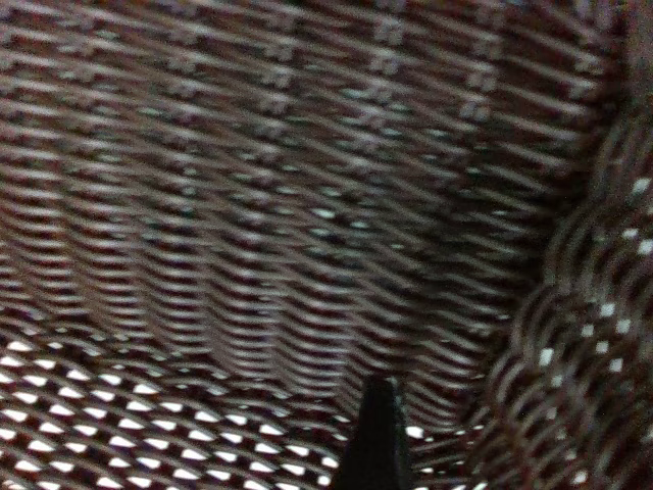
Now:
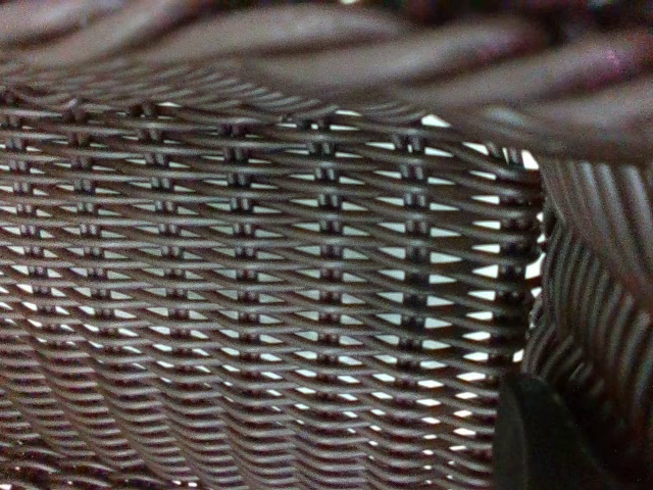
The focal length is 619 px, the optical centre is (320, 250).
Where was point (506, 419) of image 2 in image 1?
on the gripper
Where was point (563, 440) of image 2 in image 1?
on the gripper
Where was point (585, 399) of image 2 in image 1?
moved
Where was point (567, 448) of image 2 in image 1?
on the gripper
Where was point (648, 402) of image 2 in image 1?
on the gripper
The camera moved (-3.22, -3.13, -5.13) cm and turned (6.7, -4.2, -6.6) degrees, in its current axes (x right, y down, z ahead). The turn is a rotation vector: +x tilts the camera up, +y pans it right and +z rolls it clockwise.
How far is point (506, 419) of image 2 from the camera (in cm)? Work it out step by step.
Match in image 1: it moves with the camera, so can't triangulate
Depth by eye ≈ 11.5 cm
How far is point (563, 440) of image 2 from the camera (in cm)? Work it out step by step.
Match in image 1: it moves with the camera, so can't triangulate
Depth by eye ≈ 9.8 cm
